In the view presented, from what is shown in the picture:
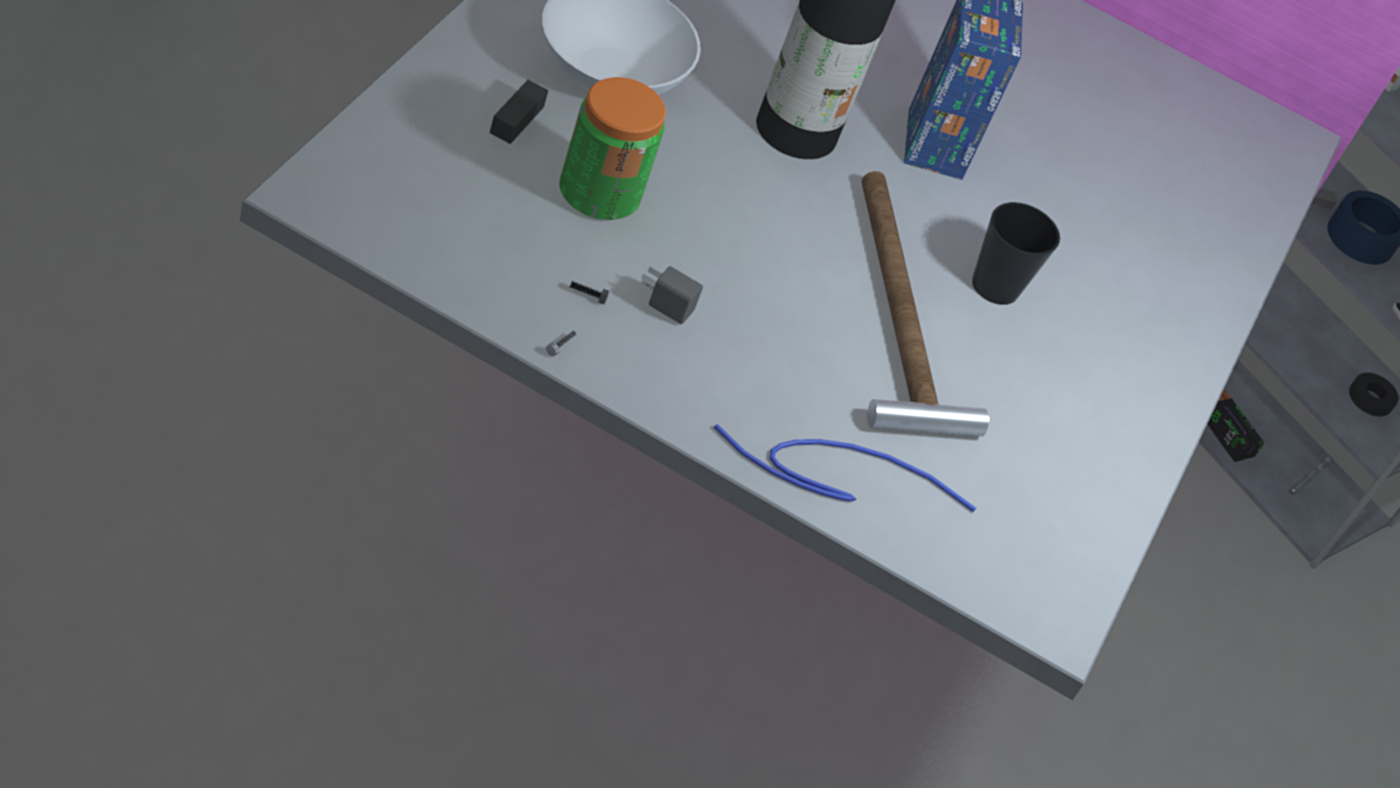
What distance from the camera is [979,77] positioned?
215.7cm

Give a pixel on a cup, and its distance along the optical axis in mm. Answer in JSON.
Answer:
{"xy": [1013, 251], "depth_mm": 2081}

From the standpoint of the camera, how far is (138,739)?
2.592 meters

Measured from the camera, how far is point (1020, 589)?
1912 mm

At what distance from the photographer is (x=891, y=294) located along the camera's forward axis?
2090 mm

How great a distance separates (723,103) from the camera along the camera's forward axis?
2240mm

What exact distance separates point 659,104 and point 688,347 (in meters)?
0.231

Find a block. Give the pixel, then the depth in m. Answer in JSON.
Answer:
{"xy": [518, 111], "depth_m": 2.117}

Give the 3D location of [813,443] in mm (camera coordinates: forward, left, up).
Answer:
(1958, -103, -45)

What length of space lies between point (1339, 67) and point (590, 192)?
3.023 ft

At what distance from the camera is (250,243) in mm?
3155

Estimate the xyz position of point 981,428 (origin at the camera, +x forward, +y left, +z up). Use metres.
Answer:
(2.003, -0.261, -0.032)

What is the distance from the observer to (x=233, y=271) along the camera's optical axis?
3.112m

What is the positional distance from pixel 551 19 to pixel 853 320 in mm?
447

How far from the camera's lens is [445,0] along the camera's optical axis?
3.621m

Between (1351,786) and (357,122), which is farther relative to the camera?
(1351,786)

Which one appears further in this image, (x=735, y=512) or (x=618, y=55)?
(x=735, y=512)

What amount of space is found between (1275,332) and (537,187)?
157.5cm

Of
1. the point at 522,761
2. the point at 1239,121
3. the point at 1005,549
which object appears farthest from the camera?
the point at 522,761
